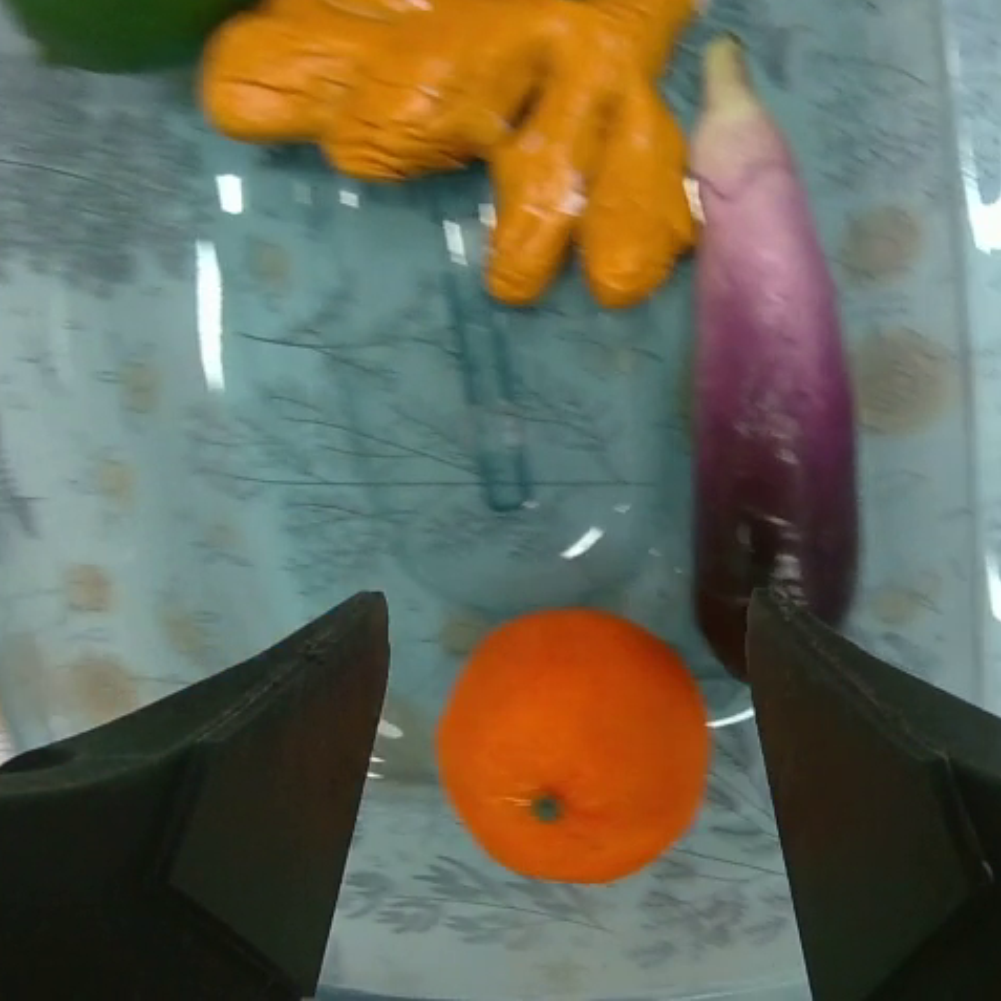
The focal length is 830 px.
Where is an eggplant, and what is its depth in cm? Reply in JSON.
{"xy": [775, 439], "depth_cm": 20.6}
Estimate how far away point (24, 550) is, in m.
0.290
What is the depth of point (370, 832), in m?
0.297
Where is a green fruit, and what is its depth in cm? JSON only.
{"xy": [114, 34], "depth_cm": 20.0}
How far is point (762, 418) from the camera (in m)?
0.206
